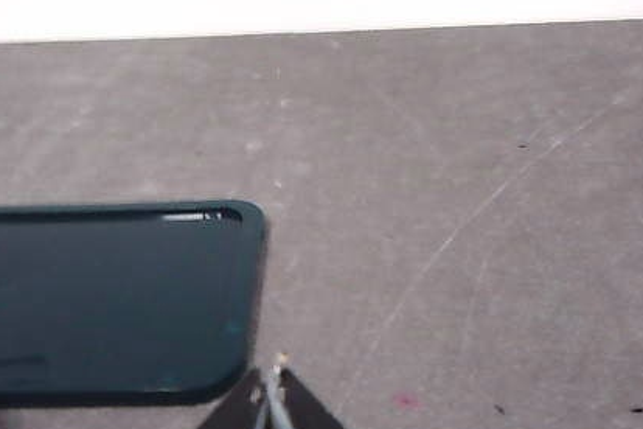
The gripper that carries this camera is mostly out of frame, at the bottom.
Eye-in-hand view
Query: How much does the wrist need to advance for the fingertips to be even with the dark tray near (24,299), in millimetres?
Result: Estimated 220 mm.
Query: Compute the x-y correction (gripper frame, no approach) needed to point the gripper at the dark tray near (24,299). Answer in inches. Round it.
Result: Shift 5 in to the left and 3 in down.
